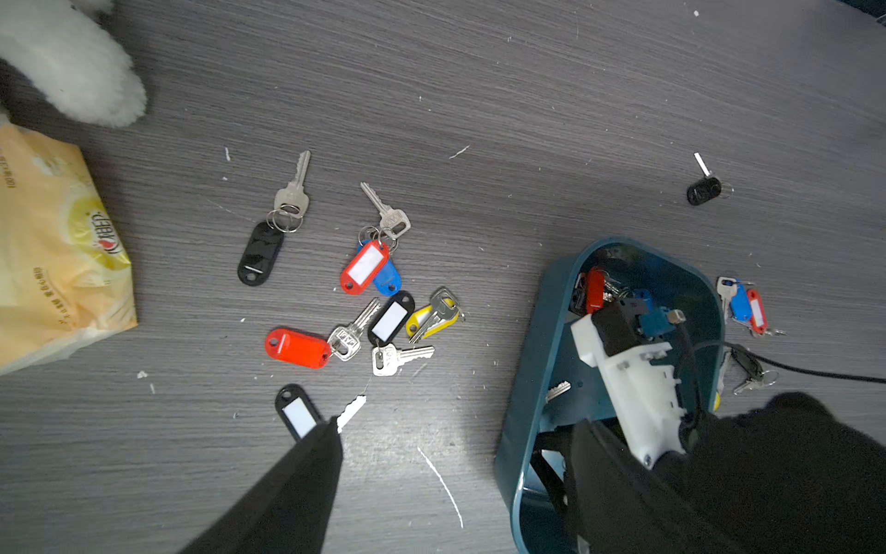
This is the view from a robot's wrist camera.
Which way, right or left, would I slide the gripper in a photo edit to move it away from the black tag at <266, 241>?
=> right
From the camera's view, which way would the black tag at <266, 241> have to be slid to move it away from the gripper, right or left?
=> left
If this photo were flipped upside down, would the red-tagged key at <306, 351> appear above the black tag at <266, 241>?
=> yes
